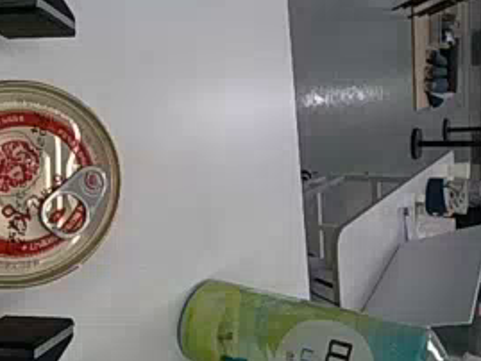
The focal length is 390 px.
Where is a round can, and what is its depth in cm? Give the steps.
Pixel: (27, 159)
Endpoints: (27, 83), (27, 285)
Size in the image = 285 - 83 = 202 px
Physical size ≈ 7.6 cm
Distance = focal length × physical size / size in the image = 390 × 7.6 / 202 = 14.7 cm
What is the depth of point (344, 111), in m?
2.60
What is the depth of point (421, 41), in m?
3.92
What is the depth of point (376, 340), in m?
0.19
